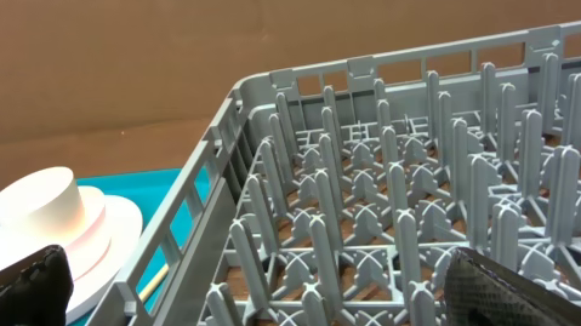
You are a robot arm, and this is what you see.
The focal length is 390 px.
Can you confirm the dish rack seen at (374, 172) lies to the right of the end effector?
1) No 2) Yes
2) Yes
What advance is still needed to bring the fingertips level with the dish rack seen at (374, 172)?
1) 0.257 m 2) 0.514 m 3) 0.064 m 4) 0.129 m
1) 0.257 m
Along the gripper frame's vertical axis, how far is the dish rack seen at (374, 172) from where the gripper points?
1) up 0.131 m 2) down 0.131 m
2) down 0.131 m
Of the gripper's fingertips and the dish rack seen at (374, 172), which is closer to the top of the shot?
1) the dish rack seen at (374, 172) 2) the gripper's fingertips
1) the dish rack seen at (374, 172)
